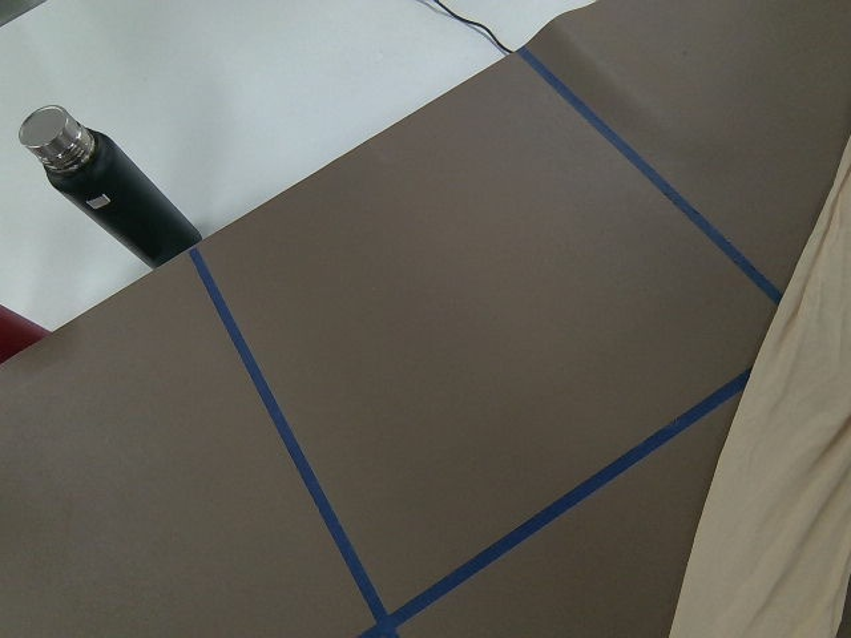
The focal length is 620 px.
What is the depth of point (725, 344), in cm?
49.8
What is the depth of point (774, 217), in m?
0.534
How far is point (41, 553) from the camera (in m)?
0.523
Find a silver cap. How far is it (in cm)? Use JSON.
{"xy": [51, 133], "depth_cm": 55.4}
